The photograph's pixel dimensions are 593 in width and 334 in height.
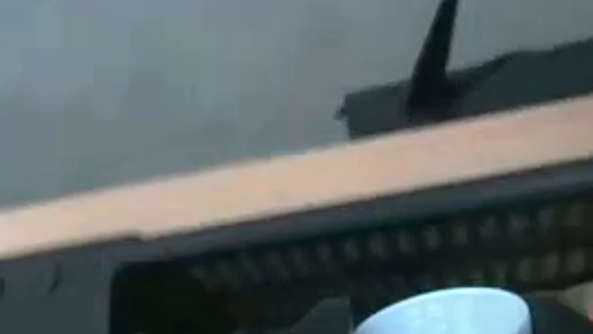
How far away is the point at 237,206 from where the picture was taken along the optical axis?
0.758 ft

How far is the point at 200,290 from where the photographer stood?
0.196 meters

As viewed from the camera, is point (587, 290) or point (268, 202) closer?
point (587, 290)

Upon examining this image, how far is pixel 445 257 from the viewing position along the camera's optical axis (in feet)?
0.593

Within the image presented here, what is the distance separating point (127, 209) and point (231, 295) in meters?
0.063

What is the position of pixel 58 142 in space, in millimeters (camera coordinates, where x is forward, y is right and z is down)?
(1384, -433, -43)

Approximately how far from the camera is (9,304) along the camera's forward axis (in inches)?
8.43

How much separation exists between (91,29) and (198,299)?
4.429 ft

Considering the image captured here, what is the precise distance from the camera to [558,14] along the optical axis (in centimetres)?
110.2

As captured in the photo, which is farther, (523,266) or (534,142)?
(534,142)

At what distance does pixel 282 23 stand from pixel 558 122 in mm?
1128

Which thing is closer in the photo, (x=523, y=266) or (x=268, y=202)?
(x=523, y=266)

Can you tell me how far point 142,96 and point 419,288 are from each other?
47.65 inches

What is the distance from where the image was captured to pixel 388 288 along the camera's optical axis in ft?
0.635

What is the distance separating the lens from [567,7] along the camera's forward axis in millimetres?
1102

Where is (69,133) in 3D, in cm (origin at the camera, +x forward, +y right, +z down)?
(138.4, -41.3, -5.9)

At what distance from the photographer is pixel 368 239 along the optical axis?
0.577 ft

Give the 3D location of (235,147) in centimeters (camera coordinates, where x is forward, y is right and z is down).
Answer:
(123.7, -9.8, -3.2)

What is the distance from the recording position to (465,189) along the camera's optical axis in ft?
0.542

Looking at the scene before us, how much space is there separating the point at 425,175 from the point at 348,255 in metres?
0.047
